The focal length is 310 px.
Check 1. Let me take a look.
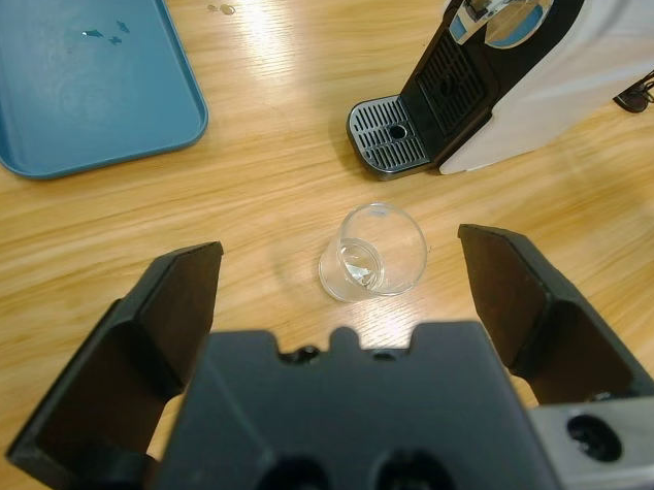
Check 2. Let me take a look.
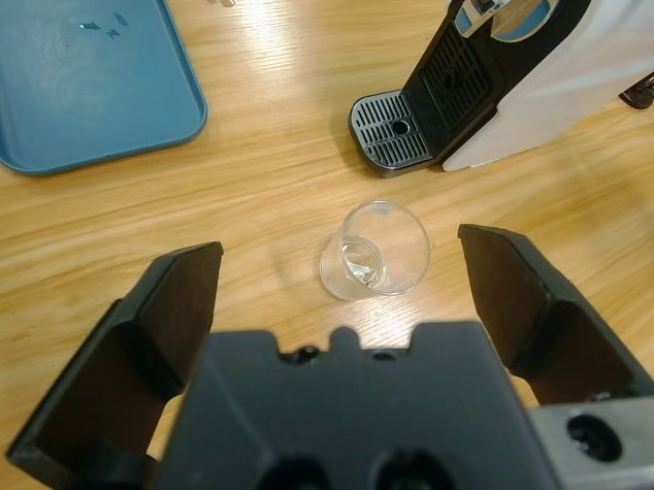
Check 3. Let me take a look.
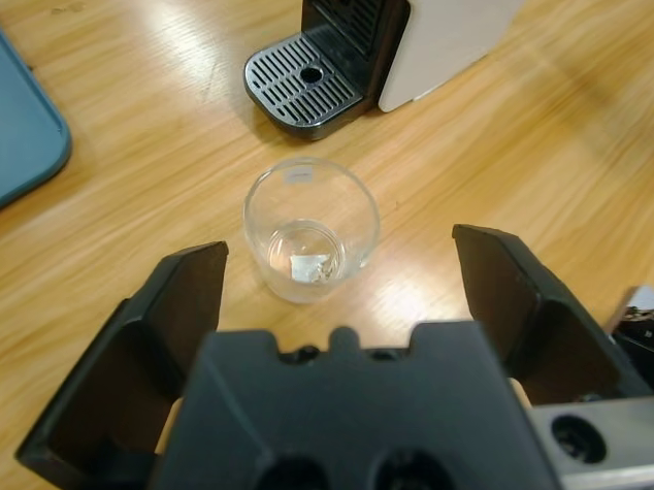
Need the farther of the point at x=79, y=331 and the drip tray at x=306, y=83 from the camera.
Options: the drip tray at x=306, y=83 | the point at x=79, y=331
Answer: the drip tray at x=306, y=83
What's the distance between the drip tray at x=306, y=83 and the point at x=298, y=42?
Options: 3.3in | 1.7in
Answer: 1.7in
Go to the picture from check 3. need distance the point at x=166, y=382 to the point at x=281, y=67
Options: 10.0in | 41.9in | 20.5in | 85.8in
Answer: 10.0in
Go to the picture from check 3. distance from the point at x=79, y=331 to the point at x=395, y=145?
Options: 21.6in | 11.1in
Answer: 11.1in
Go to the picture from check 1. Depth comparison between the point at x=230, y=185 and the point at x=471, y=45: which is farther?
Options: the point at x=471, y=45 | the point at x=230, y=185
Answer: the point at x=230, y=185
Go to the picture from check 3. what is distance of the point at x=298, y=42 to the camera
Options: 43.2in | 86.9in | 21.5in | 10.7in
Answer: 10.7in
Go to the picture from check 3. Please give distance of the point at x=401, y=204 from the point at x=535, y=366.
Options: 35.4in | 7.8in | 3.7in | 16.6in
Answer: 7.8in
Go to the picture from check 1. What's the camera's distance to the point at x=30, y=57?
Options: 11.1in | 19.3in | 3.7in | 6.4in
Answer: 11.1in
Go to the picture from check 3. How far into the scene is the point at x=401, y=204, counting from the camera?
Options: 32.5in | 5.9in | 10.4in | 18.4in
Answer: 10.4in
